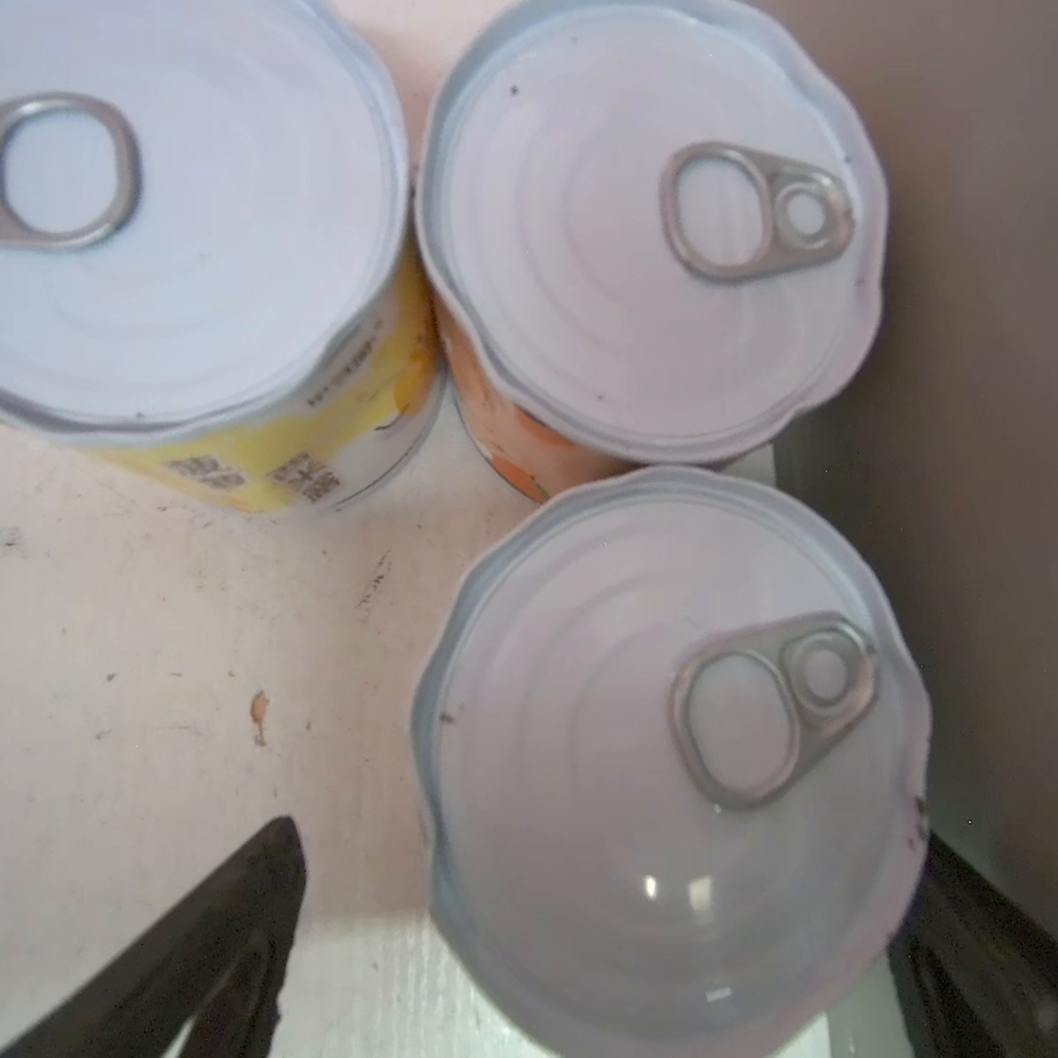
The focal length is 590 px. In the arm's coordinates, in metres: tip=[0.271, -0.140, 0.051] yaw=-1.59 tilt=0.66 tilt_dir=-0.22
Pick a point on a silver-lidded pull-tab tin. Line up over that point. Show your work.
Silver-lidded pull-tab tin: pixel (667, 733)
Going straight down, the gripper lands at: (578, 861)
Offset right in the image ≈ 0.009 m
Offset up in the image ≈ 0.021 m
Image right, in the arm's axes = (cos(yaw), sin(yaw)) = (cos(-1.59), sin(-1.59)) = (-0.019, -1.000)
Image up, in the arm's axes = (-sin(yaw), cos(yaw)) = (1.000, -0.019)
Move = offset right × image right + offset up × image up = 0.009 × (-0.019, -1.000) + 0.021 × (1.000, -0.019) = (0.021, -0.009) m
Target = tip + move = (0.271, -0.140) + (0.021, -0.009) = (0.292, -0.149) m
Distance to move = √(0.021² + (-0.009)²) = 0.023 m
Lined up before the move (within 0.02 m)? 0.023 ≥ 0.02, so no
